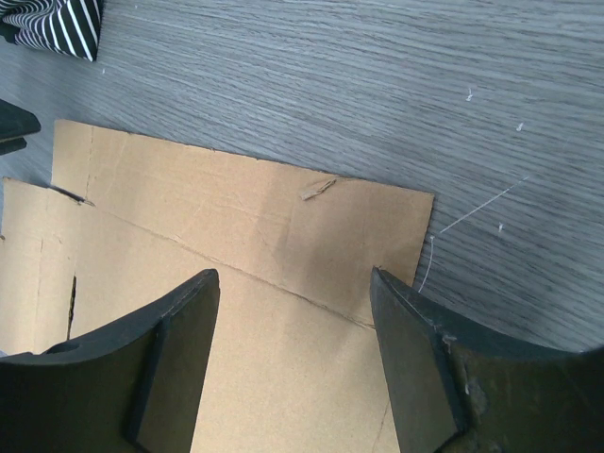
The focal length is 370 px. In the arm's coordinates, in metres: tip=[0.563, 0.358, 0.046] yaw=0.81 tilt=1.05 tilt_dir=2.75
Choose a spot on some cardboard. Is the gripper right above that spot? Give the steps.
Cardboard: at (293, 236)
Going straight down, the gripper lands at: (319, 272)
Offset right in the picture ~ -0.014 m
Offset up in the picture ~ 0.017 m
Picture right, in the arm's axes = (cos(yaw), sin(yaw)) = (cos(0.81), sin(0.81)) = (0.689, 0.724)
Picture up, in the arm's axes = (-sin(yaw), cos(yaw)) = (-0.724, 0.689)
Move = offset right * picture right + offset up * picture up = -0.014 * (0.689, 0.724) + 0.017 * (-0.724, 0.689) = (-0.022, 0.002) m
New position = tip + move = (0.563, 0.358) + (-0.022, 0.002) = (0.541, 0.360) m
Length of the move = sqrt((-0.022)**2 + 0.002**2) = 0.022 m
Lined up (within 0.02 m)? 0.022 >= 0.02, so no
